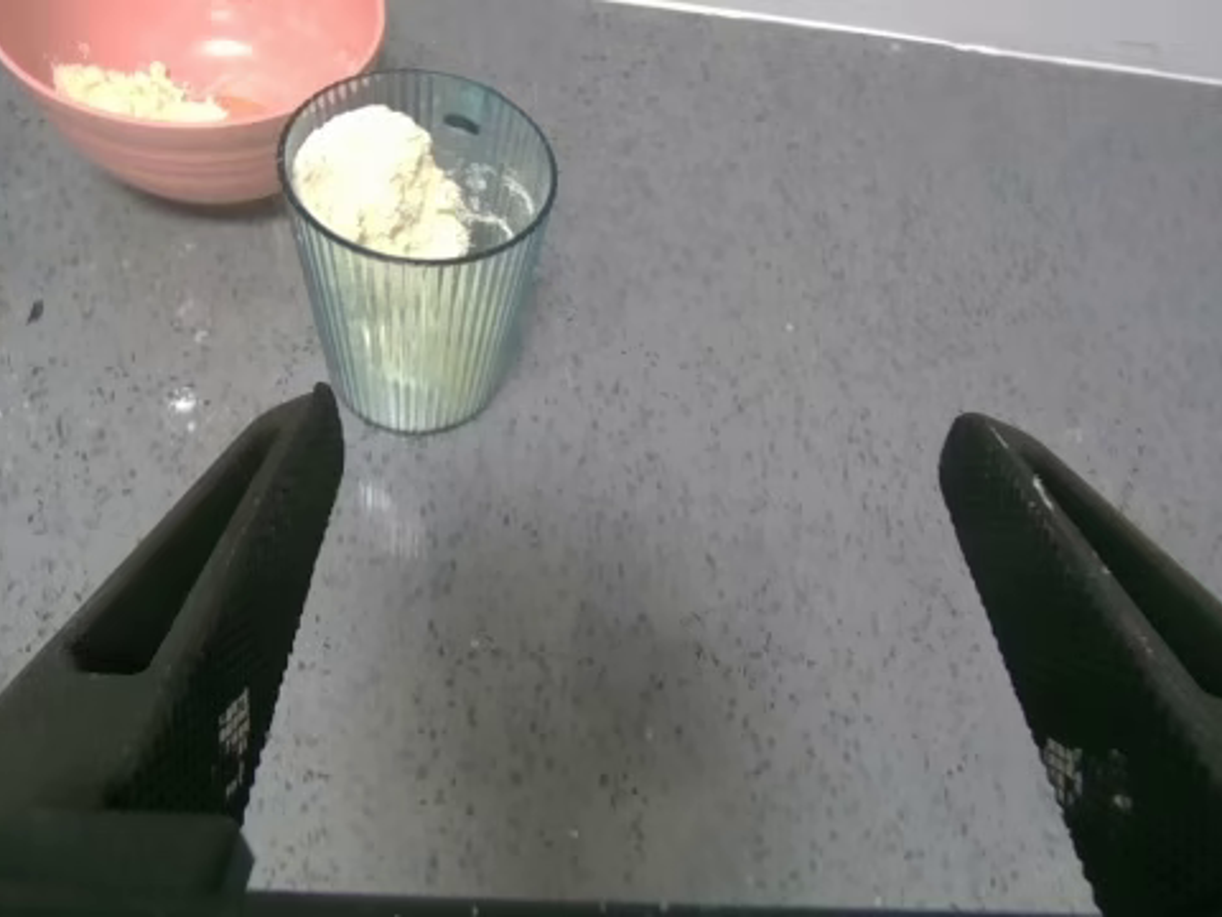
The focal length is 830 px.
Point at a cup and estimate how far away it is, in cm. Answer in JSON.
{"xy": [421, 281], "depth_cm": 24.2}
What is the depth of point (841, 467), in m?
0.357
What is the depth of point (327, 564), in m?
0.297
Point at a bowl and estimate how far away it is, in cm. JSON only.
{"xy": [182, 75], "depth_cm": 38.3}
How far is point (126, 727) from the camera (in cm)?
6.9
